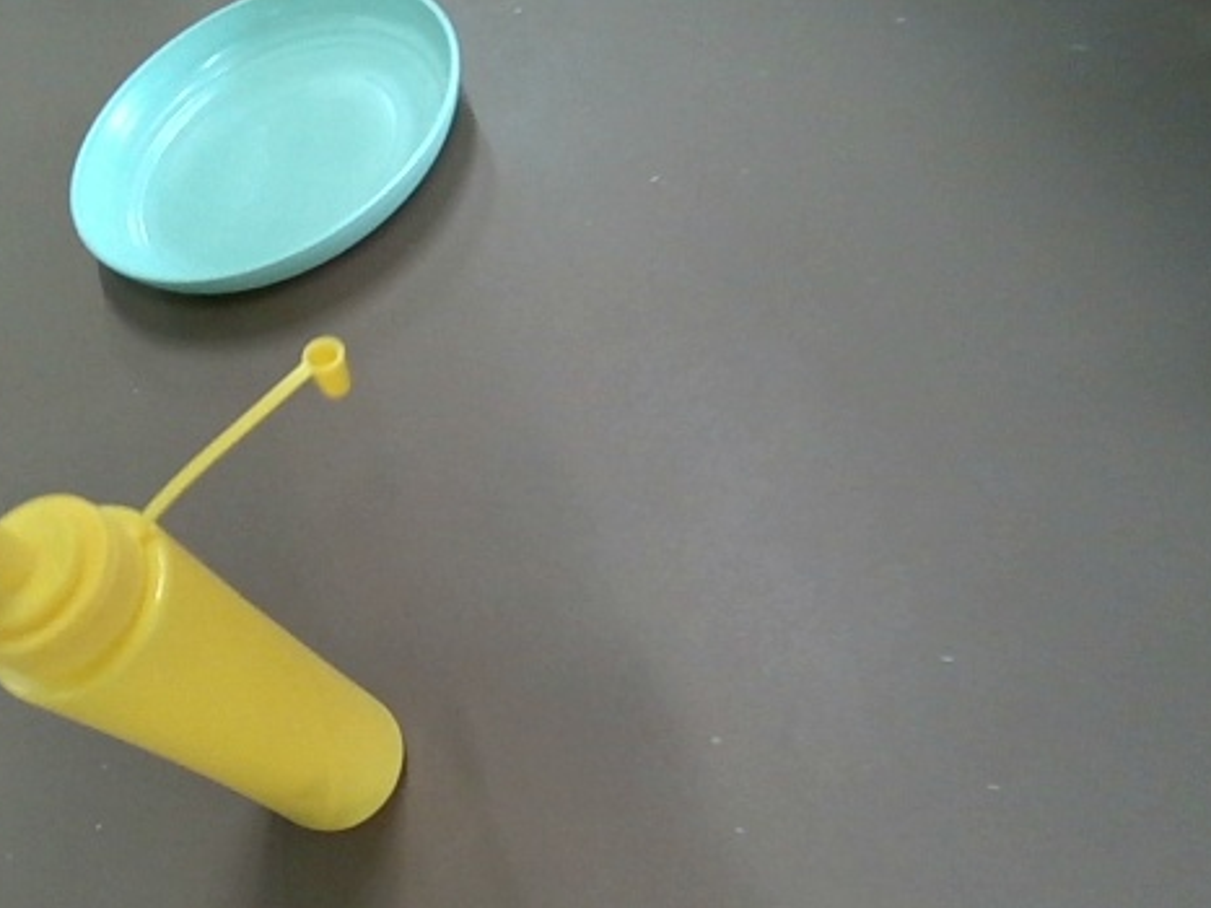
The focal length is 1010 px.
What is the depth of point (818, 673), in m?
0.307
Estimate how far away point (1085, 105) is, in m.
0.375
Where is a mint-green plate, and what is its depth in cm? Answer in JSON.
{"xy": [263, 143], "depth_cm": 48.8}
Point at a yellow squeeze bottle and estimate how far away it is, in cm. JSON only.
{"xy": [94, 618], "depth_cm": 20.2}
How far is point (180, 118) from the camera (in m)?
0.512
